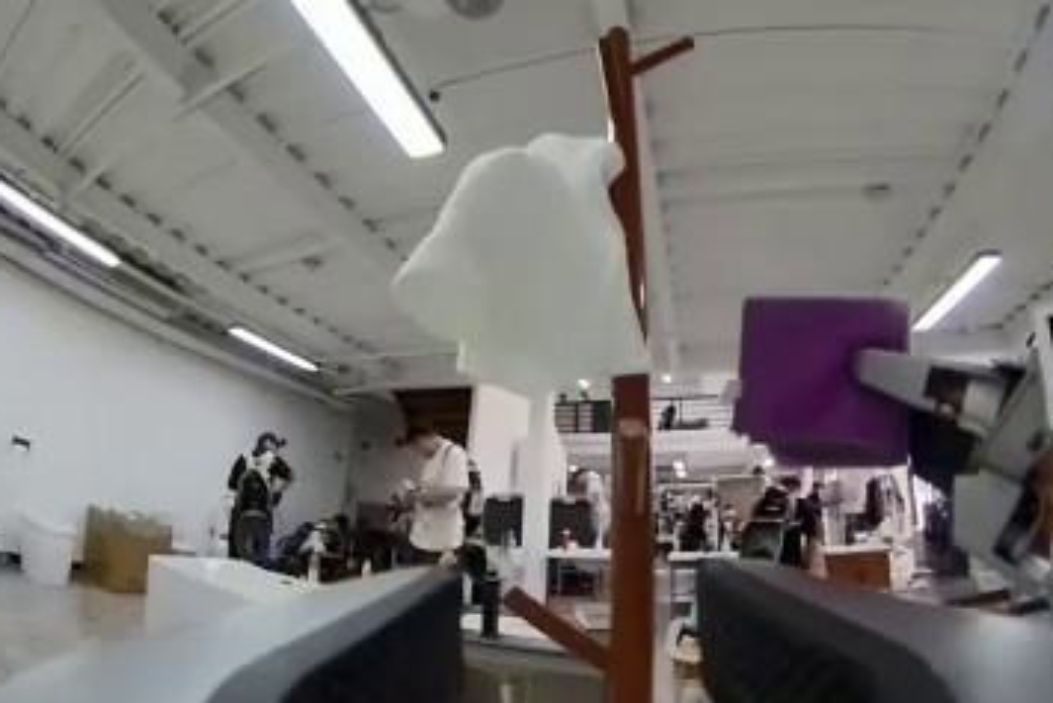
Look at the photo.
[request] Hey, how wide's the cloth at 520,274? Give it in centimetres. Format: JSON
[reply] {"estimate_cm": 17.0}
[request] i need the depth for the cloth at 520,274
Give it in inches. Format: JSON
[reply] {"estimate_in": 13.1}
